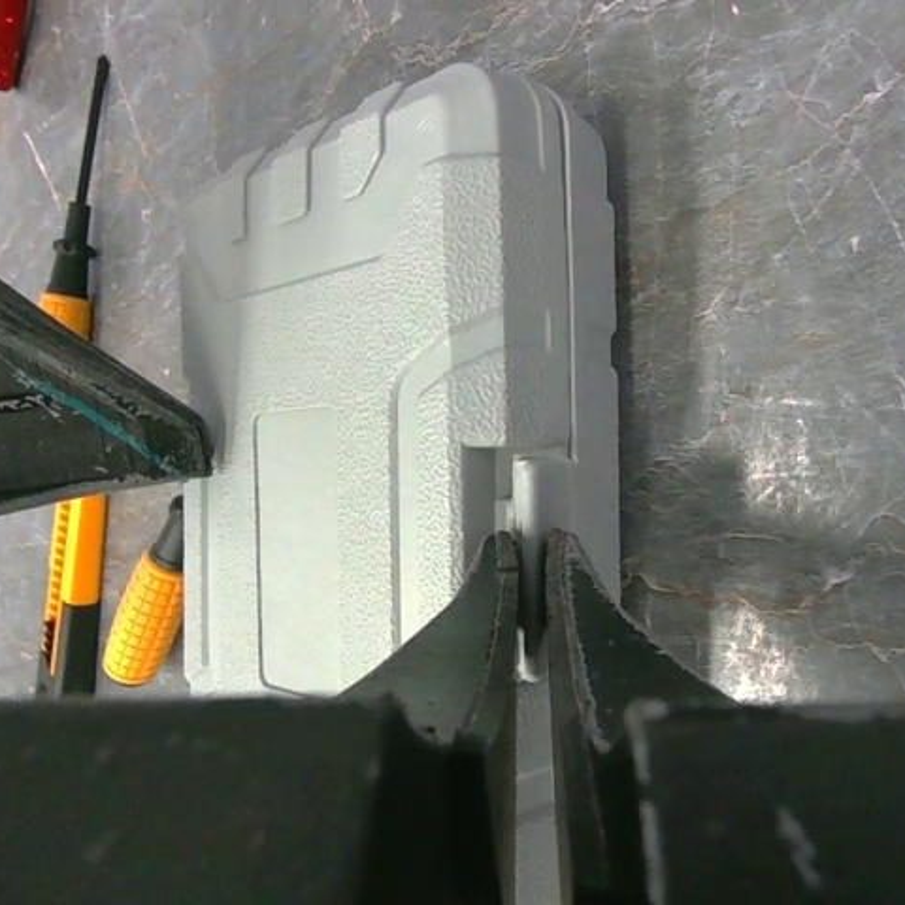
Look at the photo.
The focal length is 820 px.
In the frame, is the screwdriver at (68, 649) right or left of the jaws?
left
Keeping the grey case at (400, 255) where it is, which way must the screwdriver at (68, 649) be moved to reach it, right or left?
right
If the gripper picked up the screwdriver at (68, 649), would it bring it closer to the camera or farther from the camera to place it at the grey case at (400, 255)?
closer
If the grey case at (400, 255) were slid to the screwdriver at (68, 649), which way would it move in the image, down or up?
down
